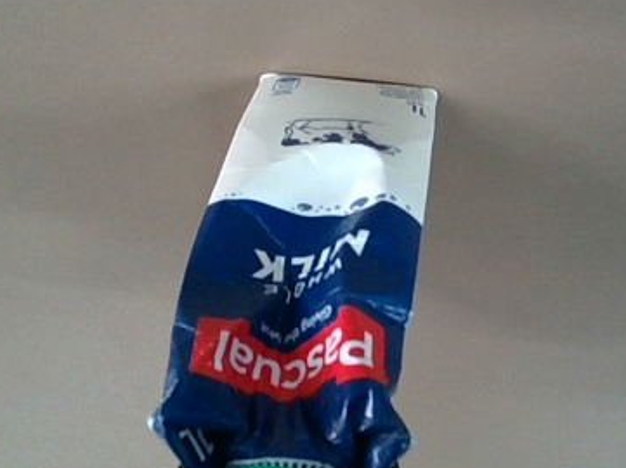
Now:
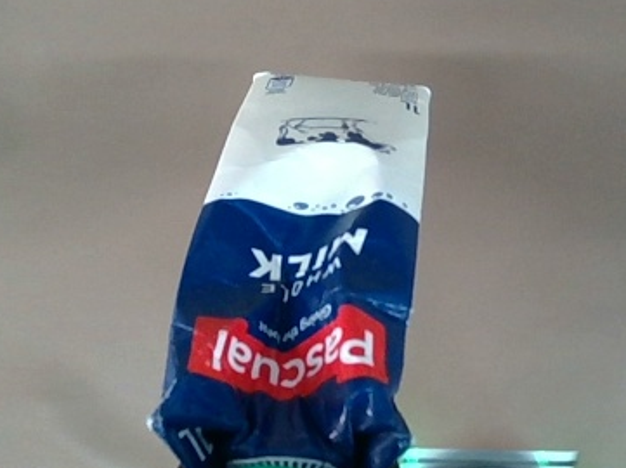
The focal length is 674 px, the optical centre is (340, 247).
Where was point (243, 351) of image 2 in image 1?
moved
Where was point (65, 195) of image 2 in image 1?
out of view
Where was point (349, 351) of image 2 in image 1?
moved
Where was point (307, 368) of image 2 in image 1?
moved
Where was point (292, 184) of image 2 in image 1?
moved
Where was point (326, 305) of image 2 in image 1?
moved
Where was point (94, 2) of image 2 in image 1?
out of view
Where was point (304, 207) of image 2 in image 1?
moved
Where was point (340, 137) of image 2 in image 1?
moved
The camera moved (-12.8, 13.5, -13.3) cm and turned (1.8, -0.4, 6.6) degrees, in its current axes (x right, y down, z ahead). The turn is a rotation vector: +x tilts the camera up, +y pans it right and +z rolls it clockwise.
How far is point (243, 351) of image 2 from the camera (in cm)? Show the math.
Match in image 1: it moved, so can't triangulate
Depth by eye ≈ 14.8 cm
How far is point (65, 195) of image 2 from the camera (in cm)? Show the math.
Match in image 1: out of view, so can't triangulate
Depth by eye ≈ 52.6 cm
